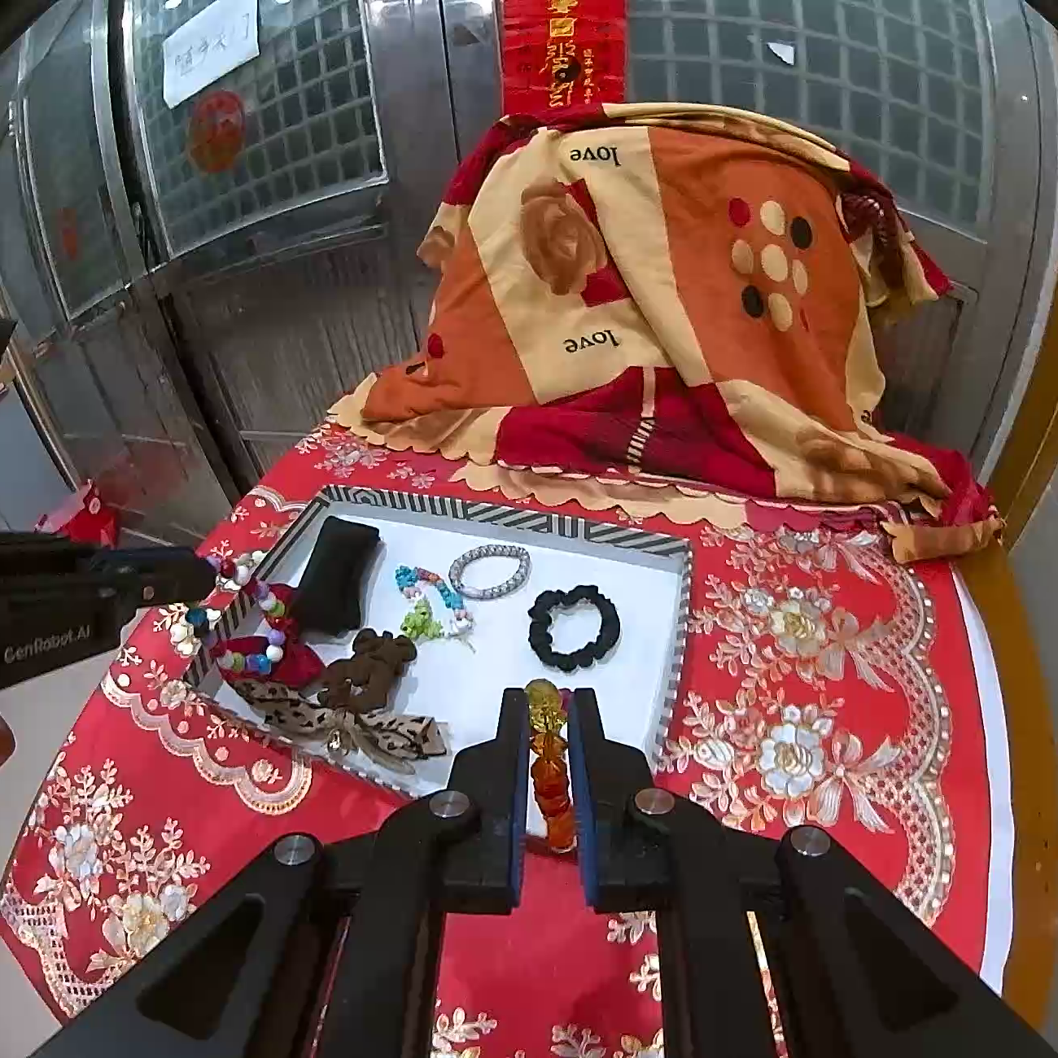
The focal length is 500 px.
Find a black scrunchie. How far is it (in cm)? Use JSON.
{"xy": [553, 601], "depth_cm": 35.8}
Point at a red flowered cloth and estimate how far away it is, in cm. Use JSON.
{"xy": [828, 699], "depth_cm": 29.9}
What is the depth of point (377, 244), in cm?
63.9
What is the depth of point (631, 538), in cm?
37.2
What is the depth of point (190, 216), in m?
0.645
